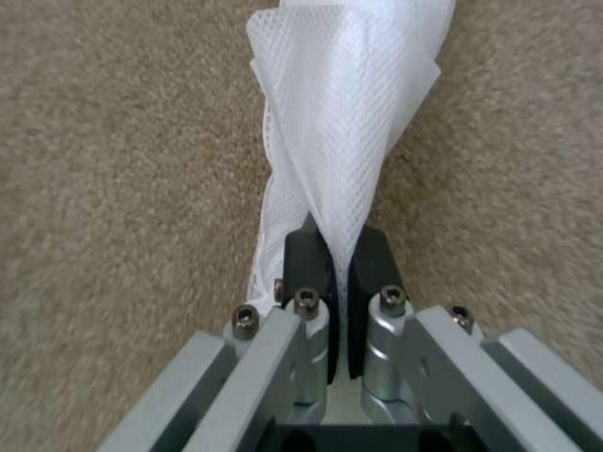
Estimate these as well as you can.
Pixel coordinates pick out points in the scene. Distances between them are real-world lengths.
Prompt: distance point (595,166) and point (68,184)
Roughly is fine. Write numbers in words.
Response: Twenty-six centimetres.

Prompt: How far into the scene is point (93,62), counting from the camera? Roughly is fine. Write numbers in words.
Response: Sixteen centimetres.

Prompt: What distance is there between point (488,150) and point (257,277)? Roughly is fine. Write numbers in words.
Response: Thirteen centimetres.

Prompt: Estimate the distance between the camera and point (595,166). Roughly is fine. Write numbers in words.
Response: Fifteen centimetres.

Prompt: Please give distance of point (499,126) from point (93,62). Roughly is fine. Write numbers in words.
Response: Twenty-one centimetres.

Prompt: Depth reading at point (257,277)? Roughly is fine. Write numbers in words.
Response: Fourteen centimetres.

